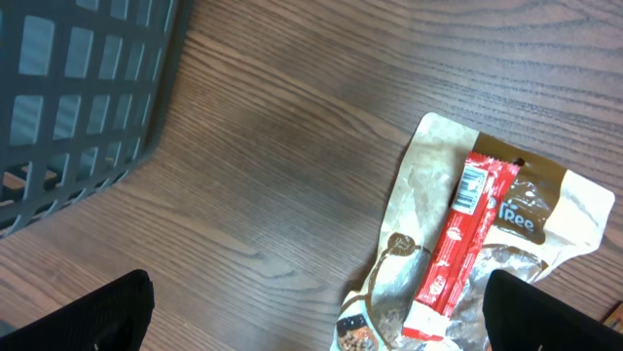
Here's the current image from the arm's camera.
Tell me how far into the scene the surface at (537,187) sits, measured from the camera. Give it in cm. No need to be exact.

23 centimeters

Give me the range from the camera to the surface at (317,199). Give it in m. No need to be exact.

0.28 meters

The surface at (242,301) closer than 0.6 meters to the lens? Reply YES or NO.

YES

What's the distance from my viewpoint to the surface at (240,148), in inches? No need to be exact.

11 inches

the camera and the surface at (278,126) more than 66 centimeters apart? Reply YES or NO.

NO

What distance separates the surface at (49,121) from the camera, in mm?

161 millimeters

